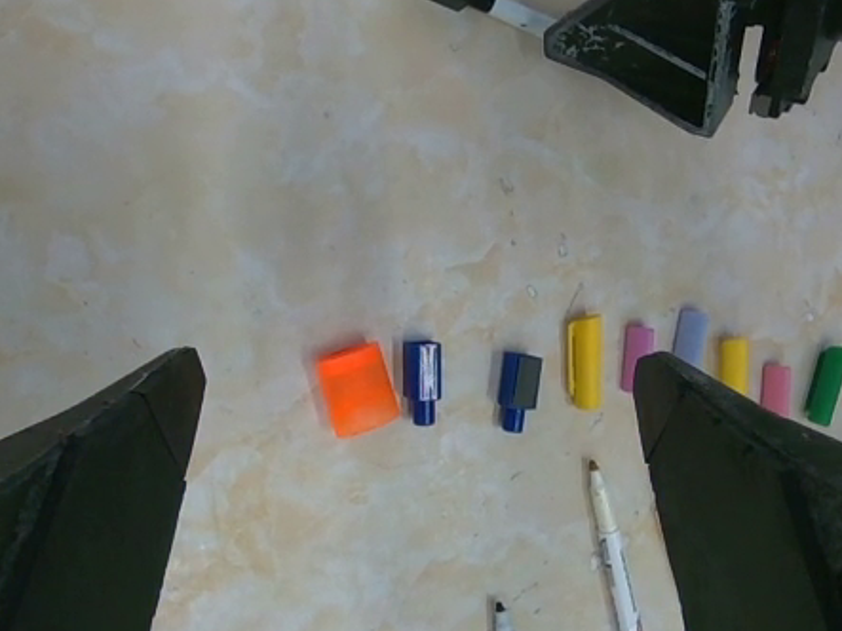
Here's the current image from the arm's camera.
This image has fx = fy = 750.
1. What distance is the white pen located at (607, 531) from the robot's fingertips? (Unit: cm)
The white pen located at (607, 531) is 22.6 centimeters away.
